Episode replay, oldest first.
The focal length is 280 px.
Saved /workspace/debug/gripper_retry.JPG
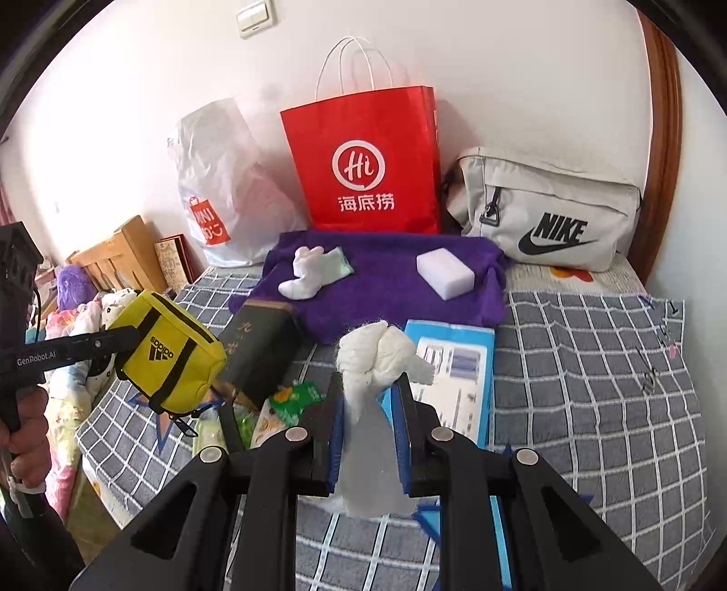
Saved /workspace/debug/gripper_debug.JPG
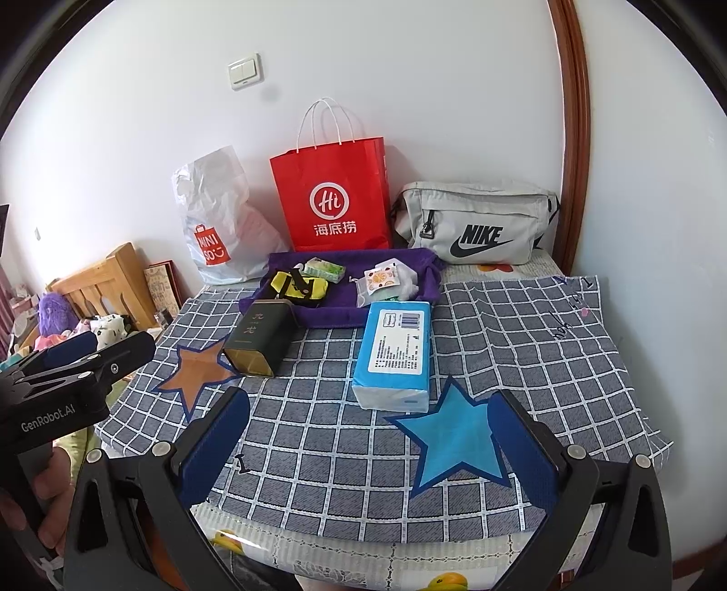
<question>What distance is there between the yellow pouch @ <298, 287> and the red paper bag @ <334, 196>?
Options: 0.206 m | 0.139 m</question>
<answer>0.206 m</answer>
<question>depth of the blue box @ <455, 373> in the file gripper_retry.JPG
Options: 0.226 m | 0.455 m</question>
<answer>0.226 m</answer>
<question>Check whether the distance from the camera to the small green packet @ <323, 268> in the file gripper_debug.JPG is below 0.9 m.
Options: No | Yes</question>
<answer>Yes</answer>
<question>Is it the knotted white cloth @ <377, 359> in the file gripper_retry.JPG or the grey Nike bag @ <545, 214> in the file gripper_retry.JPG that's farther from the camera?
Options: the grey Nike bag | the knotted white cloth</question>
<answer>the grey Nike bag</answer>
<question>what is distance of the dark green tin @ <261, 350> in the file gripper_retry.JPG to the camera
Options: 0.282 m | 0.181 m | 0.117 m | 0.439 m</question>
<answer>0.282 m</answer>
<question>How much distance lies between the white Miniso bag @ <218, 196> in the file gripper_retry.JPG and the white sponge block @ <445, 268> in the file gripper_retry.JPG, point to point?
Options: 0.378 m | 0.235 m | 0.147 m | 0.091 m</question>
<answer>0.378 m</answer>
